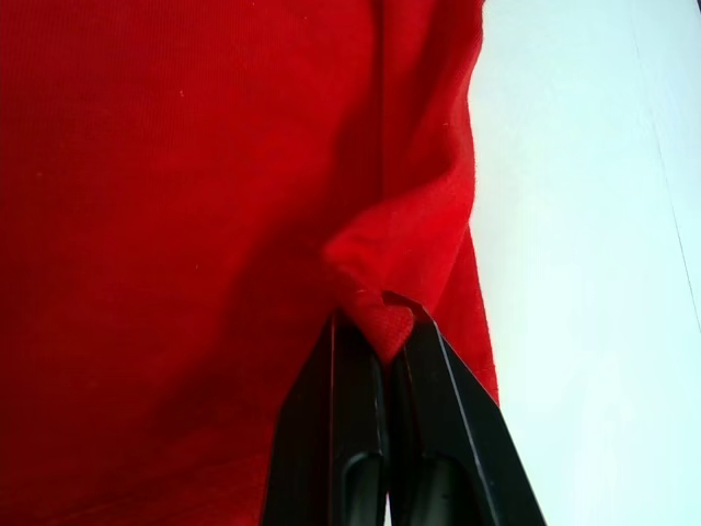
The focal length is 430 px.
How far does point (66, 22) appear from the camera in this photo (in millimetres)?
103

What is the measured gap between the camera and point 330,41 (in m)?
0.133

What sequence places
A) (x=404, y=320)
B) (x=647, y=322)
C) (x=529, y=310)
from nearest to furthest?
1. (x=404, y=320)
2. (x=529, y=310)
3. (x=647, y=322)

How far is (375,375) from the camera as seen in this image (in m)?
0.064

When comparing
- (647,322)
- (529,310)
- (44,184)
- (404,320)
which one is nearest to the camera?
(404,320)

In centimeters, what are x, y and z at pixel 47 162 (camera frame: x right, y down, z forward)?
(-6.8, -2.2, 9.6)

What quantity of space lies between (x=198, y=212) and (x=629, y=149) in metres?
0.221

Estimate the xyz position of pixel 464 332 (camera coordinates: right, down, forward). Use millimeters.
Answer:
(31, 20, 115)

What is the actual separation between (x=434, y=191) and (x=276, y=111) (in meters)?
0.050

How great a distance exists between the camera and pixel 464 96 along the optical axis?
0.414 feet

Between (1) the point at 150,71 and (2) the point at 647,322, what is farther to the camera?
(2) the point at 647,322

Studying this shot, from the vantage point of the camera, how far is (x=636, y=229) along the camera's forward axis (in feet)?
0.692

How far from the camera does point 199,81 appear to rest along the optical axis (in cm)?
11.2

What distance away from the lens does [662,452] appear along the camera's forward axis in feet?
0.624

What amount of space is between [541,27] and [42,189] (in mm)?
195

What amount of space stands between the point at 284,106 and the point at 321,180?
2.5 centimetres

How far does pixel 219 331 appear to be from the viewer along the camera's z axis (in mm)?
93

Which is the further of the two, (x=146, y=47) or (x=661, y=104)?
(x=661, y=104)

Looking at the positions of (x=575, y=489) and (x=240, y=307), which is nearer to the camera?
(x=240, y=307)

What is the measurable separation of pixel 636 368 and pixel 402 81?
6.37 inches

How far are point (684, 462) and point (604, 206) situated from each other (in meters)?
0.129

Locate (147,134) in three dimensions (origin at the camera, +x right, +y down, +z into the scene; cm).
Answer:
(-4.9, -3.0, 10.4)

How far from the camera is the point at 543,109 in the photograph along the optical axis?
174 mm
